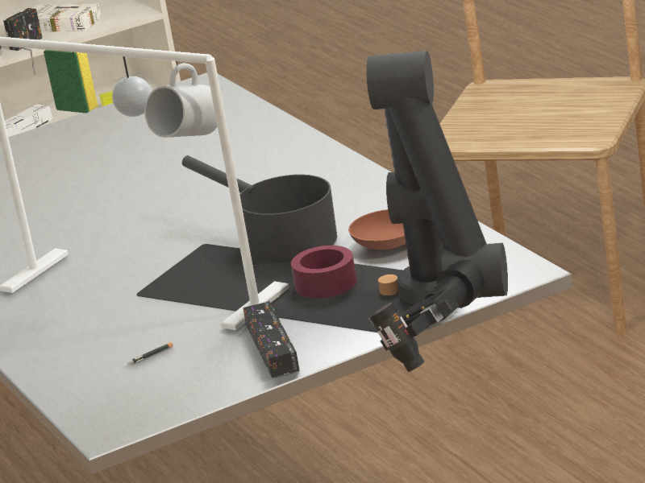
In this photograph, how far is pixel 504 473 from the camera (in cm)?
466.5

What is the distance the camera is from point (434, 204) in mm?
3614

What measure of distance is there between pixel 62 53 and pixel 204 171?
427mm

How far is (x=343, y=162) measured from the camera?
4387 mm

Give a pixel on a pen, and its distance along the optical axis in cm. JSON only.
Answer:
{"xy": [150, 353], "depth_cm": 375.6}

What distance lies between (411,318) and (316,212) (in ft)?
1.79

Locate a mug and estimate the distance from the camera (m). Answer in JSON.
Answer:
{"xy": [181, 108], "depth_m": 3.799}

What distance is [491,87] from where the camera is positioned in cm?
537.2

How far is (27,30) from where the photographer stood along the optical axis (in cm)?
544.1

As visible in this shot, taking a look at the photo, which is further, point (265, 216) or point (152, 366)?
point (265, 216)

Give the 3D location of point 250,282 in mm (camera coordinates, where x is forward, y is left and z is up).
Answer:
(3827, 121, -68)

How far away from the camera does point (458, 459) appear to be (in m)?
4.75

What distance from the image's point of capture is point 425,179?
142.25 inches

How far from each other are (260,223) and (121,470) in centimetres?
112.2

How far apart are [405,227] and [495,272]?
0.728 ft

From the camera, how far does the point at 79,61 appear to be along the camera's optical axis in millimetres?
3845

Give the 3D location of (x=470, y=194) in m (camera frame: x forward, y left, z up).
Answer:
(5.969, -0.387, 0.123)

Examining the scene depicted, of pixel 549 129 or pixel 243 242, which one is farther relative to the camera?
pixel 549 129

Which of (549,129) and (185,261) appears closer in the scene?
(185,261)
